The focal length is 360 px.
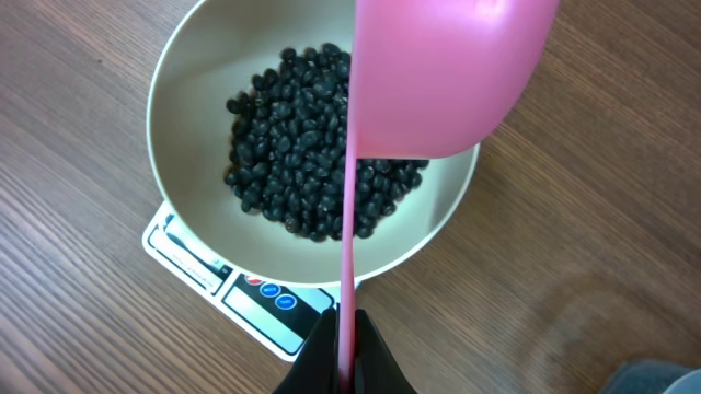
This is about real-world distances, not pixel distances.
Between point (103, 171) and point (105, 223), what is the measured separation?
43 mm

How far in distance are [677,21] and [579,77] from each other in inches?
3.27

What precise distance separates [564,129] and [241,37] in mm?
241

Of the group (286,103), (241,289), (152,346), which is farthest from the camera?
(152,346)

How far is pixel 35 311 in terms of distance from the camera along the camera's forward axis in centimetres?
28.7

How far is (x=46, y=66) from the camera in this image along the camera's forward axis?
0.29 m

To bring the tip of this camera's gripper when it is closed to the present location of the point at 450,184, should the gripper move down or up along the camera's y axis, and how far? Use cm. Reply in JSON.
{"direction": "up", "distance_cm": 4.1}

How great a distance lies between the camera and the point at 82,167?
0.29 meters

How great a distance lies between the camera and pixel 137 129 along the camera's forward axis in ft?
0.95

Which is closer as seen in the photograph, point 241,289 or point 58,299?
point 241,289

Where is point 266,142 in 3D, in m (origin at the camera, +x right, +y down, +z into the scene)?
(-0.050, -0.034, 0.224)

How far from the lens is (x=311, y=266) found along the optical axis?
0.19 meters

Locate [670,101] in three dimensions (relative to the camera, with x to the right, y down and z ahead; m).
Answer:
(0.246, -0.072, 0.267)

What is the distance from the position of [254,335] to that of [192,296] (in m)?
0.06

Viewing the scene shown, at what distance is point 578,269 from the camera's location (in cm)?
26.6

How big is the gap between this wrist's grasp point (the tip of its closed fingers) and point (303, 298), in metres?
0.17

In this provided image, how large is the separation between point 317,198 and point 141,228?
0.16m

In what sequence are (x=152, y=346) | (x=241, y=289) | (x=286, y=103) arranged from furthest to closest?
(x=152, y=346)
(x=241, y=289)
(x=286, y=103)

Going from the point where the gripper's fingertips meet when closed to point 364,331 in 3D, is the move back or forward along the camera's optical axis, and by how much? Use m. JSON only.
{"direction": "back", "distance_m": 0.017}

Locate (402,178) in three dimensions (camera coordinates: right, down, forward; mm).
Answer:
(35, -11, 222)

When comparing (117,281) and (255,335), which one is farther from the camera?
(117,281)

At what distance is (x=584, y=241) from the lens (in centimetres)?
26.6

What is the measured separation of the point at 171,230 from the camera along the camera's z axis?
0.26 meters

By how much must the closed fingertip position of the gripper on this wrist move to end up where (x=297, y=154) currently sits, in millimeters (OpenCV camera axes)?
(-30, -60, 122)

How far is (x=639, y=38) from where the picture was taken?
0.27 metres

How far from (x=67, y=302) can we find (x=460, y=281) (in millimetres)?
315
